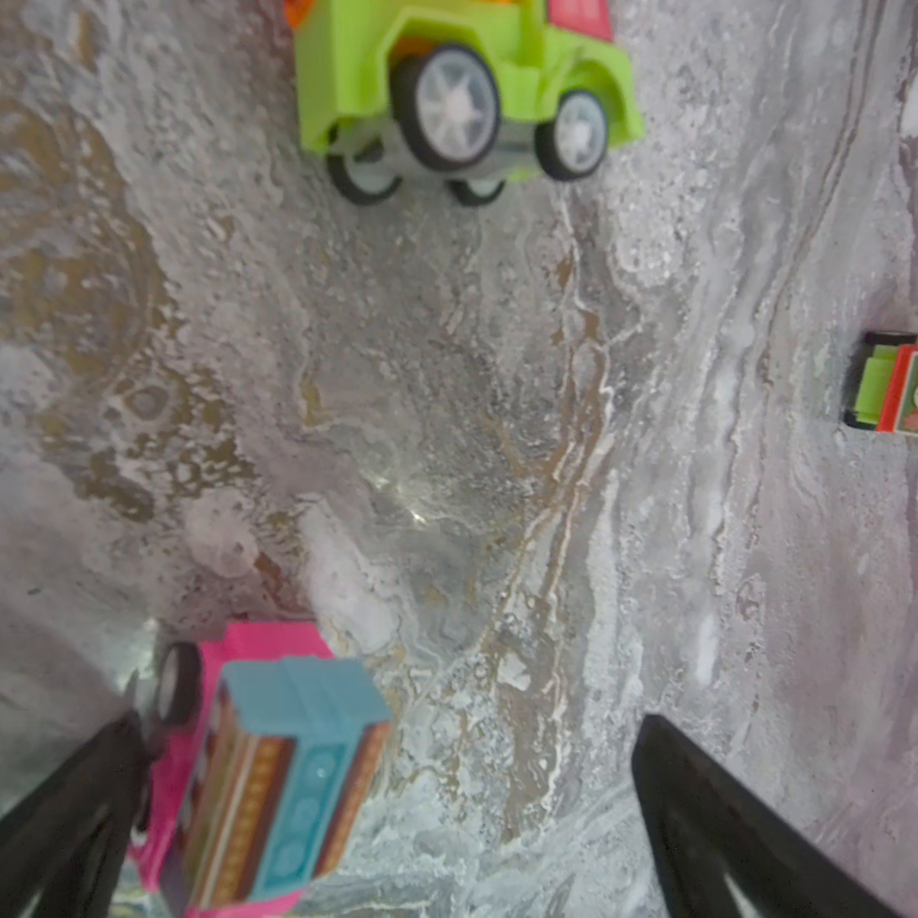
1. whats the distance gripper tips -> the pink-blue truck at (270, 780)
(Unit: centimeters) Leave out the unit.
2.8
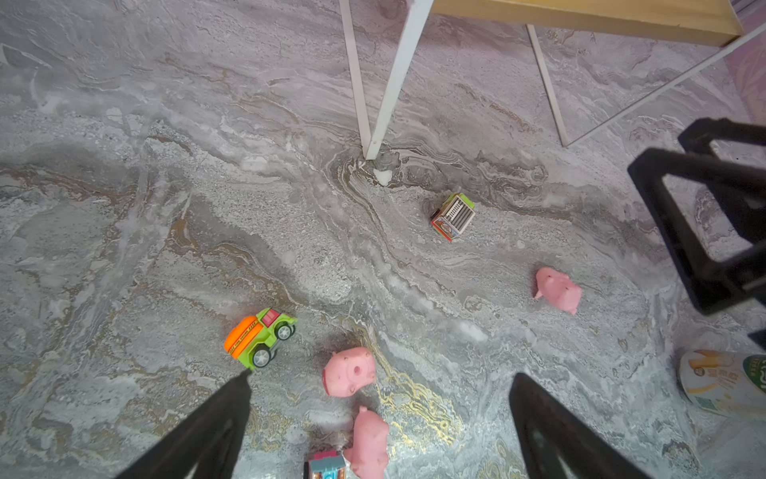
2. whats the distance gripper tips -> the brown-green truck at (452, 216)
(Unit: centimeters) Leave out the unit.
19.2
